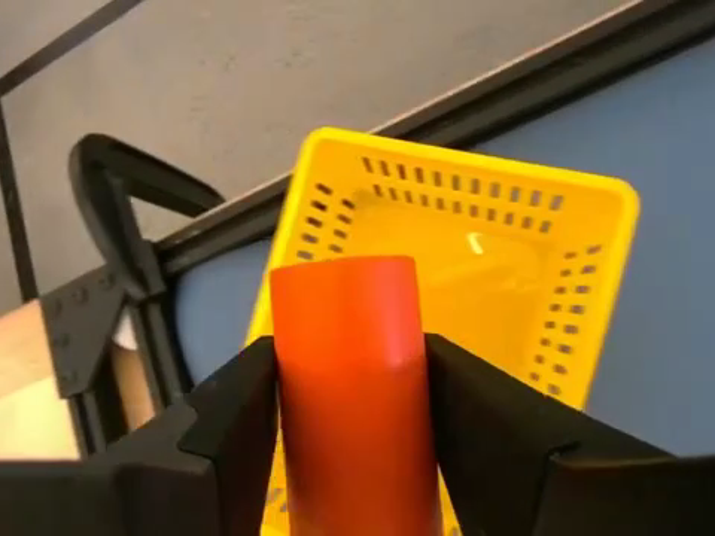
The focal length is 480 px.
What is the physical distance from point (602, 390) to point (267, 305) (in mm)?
139

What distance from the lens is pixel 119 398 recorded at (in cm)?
24.9

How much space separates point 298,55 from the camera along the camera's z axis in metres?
1.092

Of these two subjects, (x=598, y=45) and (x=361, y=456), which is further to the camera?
(x=598, y=45)

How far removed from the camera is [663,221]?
20.2 centimetres

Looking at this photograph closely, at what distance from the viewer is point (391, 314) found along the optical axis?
0.283ft

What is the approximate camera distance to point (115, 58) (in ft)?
4.219

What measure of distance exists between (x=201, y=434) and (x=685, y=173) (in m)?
0.213

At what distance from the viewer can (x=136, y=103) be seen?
1242 millimetres

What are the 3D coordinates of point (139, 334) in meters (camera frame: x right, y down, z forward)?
(-0.107, 0.032, 0.226)

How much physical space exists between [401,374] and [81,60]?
1.613m

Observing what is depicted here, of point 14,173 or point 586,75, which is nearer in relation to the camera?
point 586,75

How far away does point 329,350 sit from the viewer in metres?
0.084

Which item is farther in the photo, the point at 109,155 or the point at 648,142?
the point at 109,155

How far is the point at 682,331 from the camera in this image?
0.197m

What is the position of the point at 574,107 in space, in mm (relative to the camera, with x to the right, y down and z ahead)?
(92, -68, 214)

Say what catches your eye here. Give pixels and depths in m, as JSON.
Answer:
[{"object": "red block", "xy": [350, 372], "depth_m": 0.084}]

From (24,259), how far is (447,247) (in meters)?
1.551
